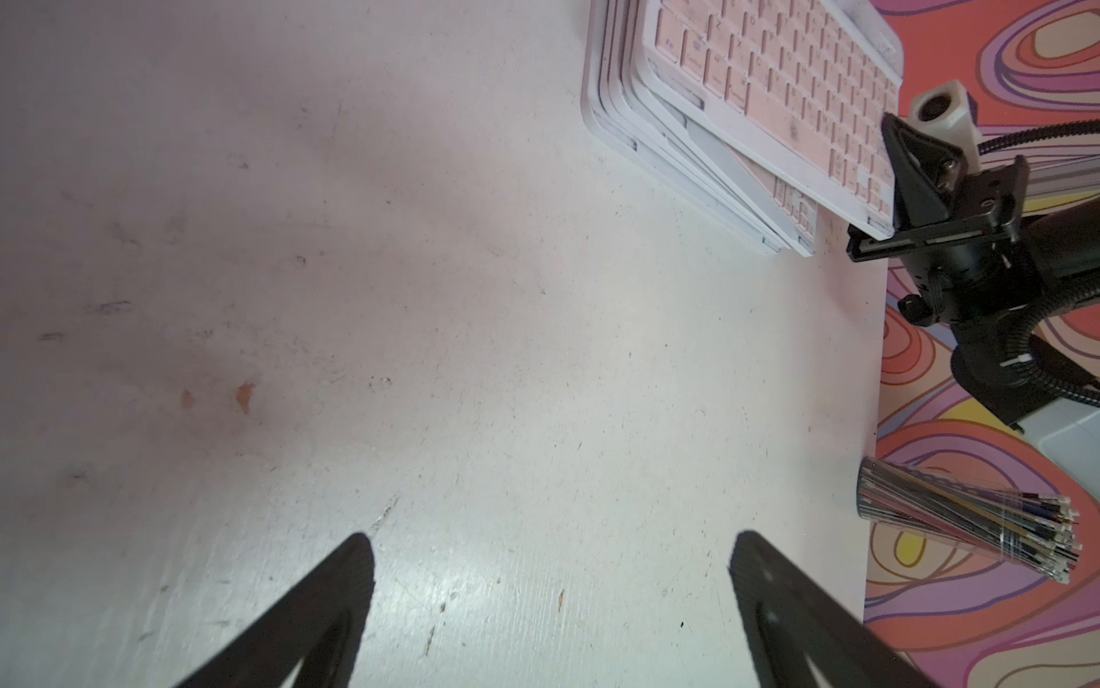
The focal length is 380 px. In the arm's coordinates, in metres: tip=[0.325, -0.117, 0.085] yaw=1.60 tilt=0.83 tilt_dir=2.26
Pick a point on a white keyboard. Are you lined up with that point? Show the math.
White keyboard: at (785, 79)
Where the gripper would land, going straight down: (432, 478)
Gap right in the image ≈ 0.196 m
Gap up in the image ≈ 0.195 m
Image right, in the arm's axes = (cos(yaw), sin(yaw)) = (cos(1.60), sin(1.60)) = (-0.029, 1.000)
Image up, in the arm's axes = (-sin(yaw), cos(yaw)) = (-1.000, -0.029)
Move = gap right * image right + gap up * image up = 0.196 * (-0.029, 1.000) + 0.195 * (-1.000, -0.029) = (-0.201, 0.190) m
Goal = tip + move = (0.325, -0.117) + (-0.201, 0.190) = (0.124, 0.073) m
Length of the move = sqrt((-0.201)^2 + 0.190^2) = 0.277 m
Lined up (within 0.02 m)? 0.277 >= 0.02, so no
